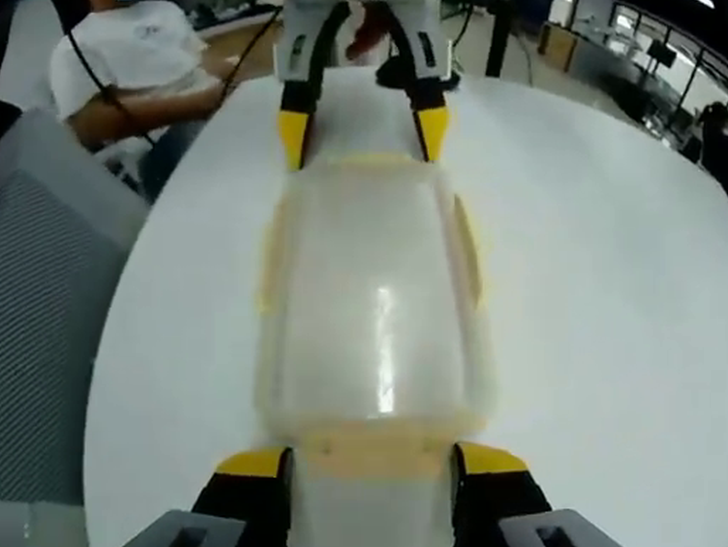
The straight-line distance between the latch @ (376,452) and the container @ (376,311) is 0.07 m.
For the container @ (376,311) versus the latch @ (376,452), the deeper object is the container.
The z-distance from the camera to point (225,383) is 0.13 m.
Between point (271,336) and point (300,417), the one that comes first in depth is point (300,417).
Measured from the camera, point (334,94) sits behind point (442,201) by 0.10 m.
